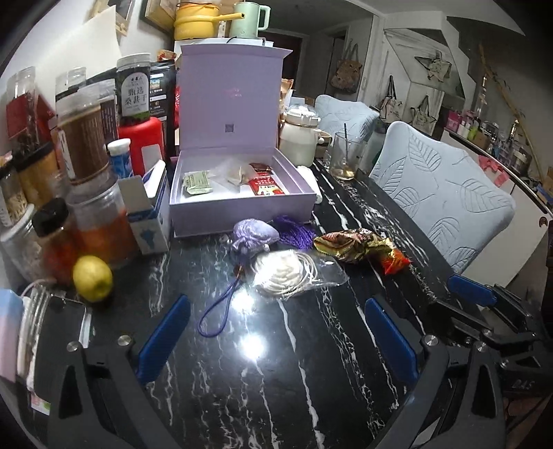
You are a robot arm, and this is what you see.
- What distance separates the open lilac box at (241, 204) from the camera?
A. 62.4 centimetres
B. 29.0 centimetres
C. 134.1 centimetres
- B
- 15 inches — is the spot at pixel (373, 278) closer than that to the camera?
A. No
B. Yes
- B
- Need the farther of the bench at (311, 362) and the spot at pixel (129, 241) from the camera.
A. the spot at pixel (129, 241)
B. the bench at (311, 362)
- A
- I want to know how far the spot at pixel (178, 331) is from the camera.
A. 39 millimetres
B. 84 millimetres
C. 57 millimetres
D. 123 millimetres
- B
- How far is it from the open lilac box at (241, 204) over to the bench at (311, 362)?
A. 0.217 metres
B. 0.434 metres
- A
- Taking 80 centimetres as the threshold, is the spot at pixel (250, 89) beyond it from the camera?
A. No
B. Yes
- A
